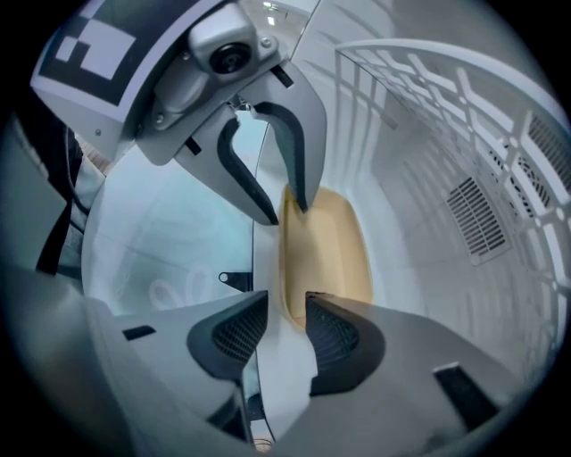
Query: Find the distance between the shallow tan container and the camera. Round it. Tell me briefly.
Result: Around 18 cm.
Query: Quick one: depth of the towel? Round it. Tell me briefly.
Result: I don't see the towel anywhere in the frame.
